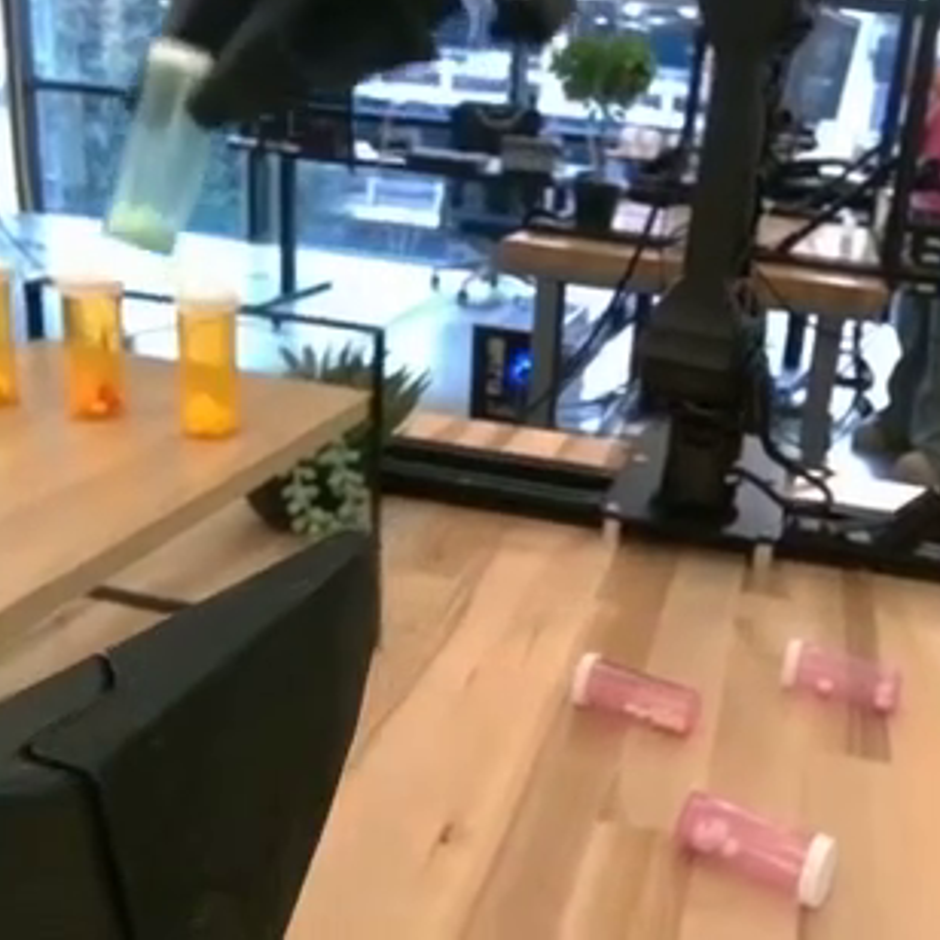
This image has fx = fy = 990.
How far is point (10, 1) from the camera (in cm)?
462.4
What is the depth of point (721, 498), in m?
0.708
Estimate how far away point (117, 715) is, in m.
0.065
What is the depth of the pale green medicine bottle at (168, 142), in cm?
30.6
